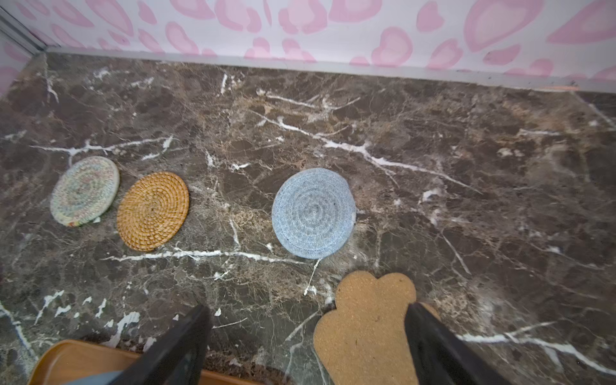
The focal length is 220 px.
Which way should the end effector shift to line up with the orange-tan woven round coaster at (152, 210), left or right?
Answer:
left
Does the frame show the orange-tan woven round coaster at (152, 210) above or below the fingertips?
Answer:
above
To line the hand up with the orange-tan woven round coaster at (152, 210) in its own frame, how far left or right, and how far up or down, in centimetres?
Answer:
left: 21.1 centimeters and down: 7.0 centimeters
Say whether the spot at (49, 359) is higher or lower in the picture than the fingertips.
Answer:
lower
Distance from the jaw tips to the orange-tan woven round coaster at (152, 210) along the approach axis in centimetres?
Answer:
20.0 centimeters
